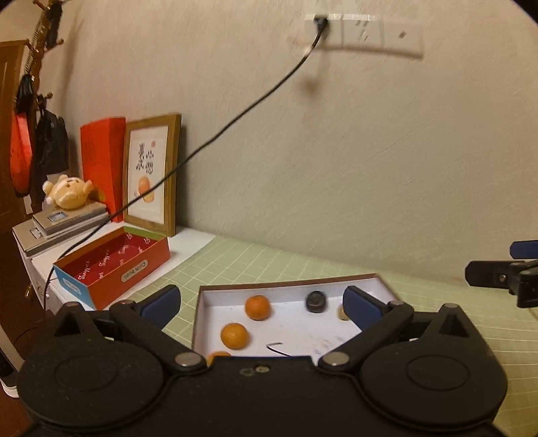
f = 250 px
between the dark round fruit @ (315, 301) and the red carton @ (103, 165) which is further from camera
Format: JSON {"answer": "red carton"}
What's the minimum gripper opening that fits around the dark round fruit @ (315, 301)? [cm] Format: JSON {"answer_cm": 3.7}
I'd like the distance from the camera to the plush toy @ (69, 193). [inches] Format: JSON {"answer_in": 26.3}
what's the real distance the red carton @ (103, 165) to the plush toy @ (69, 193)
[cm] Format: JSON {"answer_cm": 16.1}
